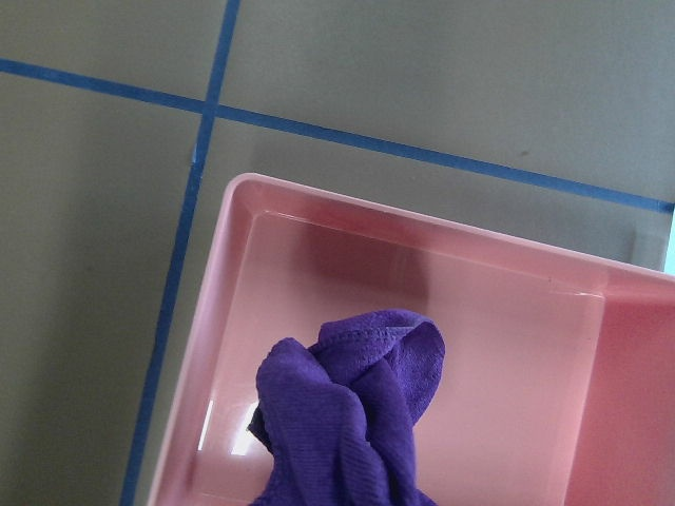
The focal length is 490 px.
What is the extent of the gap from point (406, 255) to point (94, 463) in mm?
290

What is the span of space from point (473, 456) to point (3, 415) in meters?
0.36

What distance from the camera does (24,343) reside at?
36.7 cm

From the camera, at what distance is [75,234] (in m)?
0.37

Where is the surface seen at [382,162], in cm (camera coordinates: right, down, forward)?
(3.6, -7.3, 40.1)

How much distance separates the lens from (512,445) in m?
0.40

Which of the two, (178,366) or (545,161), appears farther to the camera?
(545,161)

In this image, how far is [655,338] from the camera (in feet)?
1.18

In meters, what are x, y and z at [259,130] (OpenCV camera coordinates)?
(-0.063, -0.097, 0.390)

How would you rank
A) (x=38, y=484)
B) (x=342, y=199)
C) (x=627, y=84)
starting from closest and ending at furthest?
(x=342, y=199)
(x=38, y=484)
(x=627, y=84)

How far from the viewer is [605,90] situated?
0.42m

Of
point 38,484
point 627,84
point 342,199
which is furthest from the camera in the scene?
point 627,84

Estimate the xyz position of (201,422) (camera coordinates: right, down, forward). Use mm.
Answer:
(-104, 131, 372)

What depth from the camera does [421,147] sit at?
1.328 ft

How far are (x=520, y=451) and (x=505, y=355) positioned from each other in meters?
0.08

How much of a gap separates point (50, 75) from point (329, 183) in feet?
0.76

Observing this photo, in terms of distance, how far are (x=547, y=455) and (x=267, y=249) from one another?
288 millimetres

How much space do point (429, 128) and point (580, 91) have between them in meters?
0.14

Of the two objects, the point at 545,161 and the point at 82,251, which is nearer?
the point at 82,251

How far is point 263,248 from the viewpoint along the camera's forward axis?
1.262 feet

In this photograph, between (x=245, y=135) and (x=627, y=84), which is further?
(x=627, y=84)

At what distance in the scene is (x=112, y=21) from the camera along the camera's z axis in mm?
379

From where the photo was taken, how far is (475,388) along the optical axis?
0.40m
